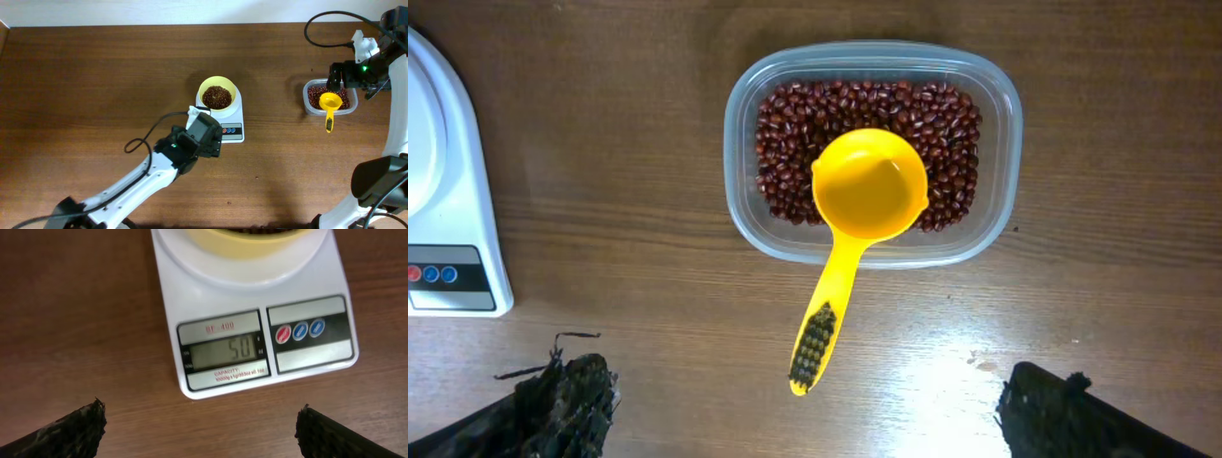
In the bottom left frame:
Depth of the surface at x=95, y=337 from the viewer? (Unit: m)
The surface at x=95, y=337 has a depth from the camera of 0.184 m.
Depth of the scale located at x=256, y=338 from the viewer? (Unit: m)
The scale located at x=256, y=338 has a depth from the camera of 0.168 m.
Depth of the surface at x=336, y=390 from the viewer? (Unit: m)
The surface at x=336, y=390 has a depth from the camera of 0.184 m.
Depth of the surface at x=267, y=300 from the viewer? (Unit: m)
The surface at x=267, y=300 has a depth from the camera of 0.168 m.
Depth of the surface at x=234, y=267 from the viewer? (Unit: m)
The surface at x=234, y=267 has a depth from the camera of 0.154 m.
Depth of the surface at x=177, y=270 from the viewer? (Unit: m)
The surface at x=177, y=270 has a depth from the camera of 0.168 m.
